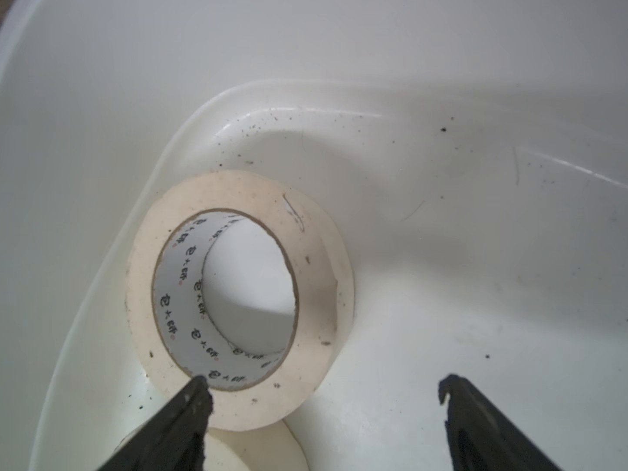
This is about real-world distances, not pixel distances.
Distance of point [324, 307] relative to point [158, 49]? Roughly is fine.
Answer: Somewhere around 13 centimetres.
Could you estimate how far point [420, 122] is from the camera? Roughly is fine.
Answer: 14 centimetres, roughly.
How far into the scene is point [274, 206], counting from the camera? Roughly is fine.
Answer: Point [274, 206] sits about 13 centimetres away.
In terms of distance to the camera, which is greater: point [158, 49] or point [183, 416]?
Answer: Point [158, 49] is farther.
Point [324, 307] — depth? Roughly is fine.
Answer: Around 13 centimetres.
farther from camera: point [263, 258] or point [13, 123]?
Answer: Point [263, 258], it's more distant.
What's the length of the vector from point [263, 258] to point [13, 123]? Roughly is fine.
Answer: My estimate is 12 centimetres.
